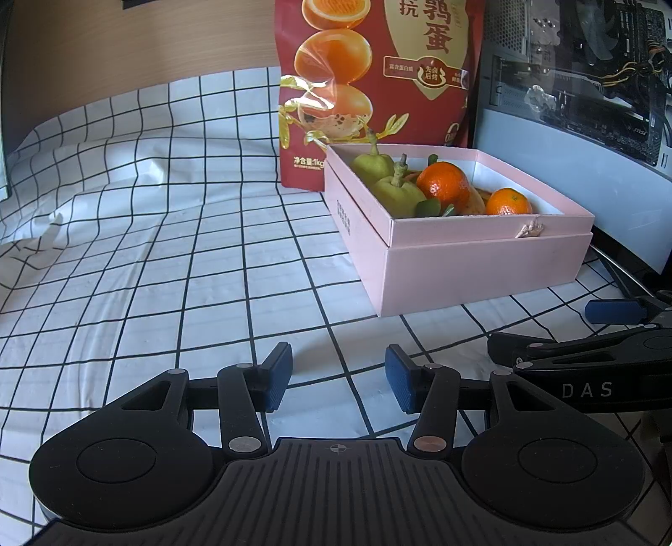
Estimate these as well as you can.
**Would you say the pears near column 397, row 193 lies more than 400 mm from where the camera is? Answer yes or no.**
no

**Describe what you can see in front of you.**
Beyond my black gripper, a pink box of green and orange fruit sits on a white cloth with black grid lines, with a red food package behind it and a computer case at the right.

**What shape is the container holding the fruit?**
It is a rectangular box with an open top.

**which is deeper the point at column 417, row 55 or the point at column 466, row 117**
The point at column 466, row 117, it's more distant.

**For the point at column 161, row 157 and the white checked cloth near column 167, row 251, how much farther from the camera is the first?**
63 mm.

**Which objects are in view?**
Fruit, pink box, red package, checked cloth, computer case, another black gripper

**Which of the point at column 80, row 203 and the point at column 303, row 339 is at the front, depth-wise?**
It looks like the point at column 303, row 339 is nearer.

